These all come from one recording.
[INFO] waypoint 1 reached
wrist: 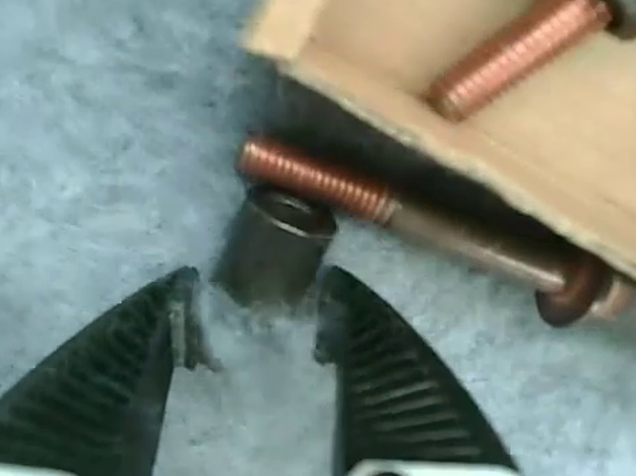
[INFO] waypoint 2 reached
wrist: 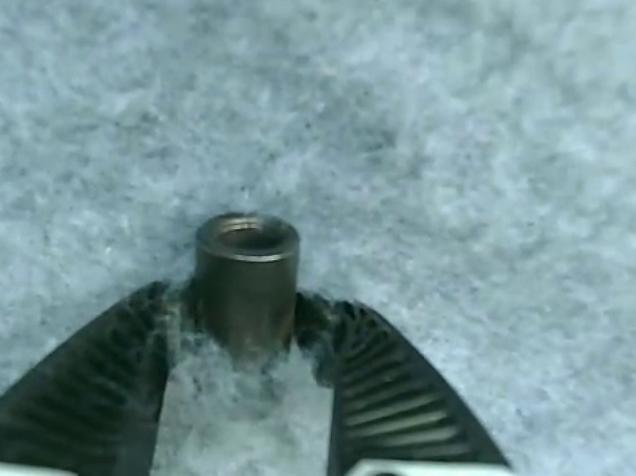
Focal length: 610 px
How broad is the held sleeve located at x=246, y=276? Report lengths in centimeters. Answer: About 1.8 cm.
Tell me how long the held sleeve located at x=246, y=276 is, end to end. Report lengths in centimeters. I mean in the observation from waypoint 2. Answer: About 2.7 cm.
